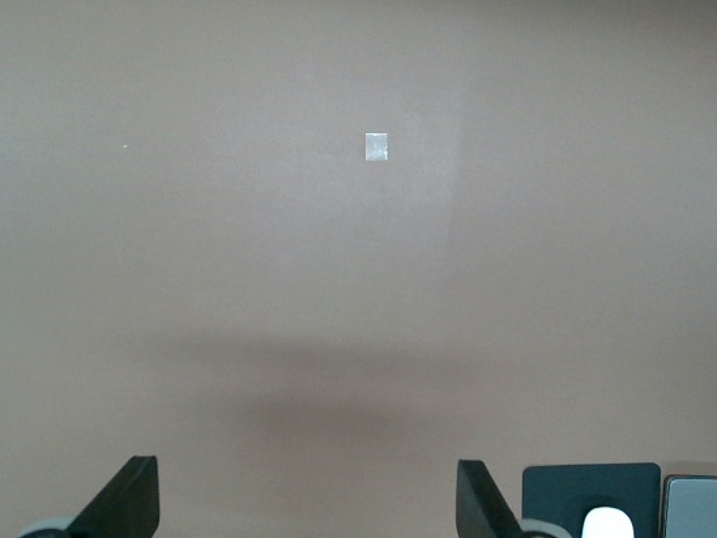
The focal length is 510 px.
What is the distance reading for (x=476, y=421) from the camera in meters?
0.59

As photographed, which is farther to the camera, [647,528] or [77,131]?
[647,528]

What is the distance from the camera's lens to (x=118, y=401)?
1.882 ft

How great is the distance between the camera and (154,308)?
0.57 metres

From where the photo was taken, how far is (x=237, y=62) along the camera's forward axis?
1.788 feet

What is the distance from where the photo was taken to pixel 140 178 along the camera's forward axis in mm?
554

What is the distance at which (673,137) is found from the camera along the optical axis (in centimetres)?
56.4

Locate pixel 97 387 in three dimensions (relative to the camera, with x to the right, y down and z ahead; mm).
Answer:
(-303, 137, 571)

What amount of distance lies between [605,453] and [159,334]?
534mm

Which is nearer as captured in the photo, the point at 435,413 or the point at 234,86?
the point at 234,86

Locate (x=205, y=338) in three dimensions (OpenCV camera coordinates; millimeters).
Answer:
(-174, 80, 570)

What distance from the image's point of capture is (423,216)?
0.56 metres

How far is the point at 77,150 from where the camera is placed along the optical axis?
0.55m

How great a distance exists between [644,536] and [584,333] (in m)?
0.25

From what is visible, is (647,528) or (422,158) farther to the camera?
(647,528)

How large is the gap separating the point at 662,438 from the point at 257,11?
0.66 meters

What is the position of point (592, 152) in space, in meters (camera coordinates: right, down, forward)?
(0.256, -0.128, 0.563)

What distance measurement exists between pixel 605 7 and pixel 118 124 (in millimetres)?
541

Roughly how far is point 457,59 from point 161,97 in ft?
1.06

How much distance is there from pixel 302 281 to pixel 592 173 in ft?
1.12

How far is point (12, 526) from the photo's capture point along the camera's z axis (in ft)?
1.91
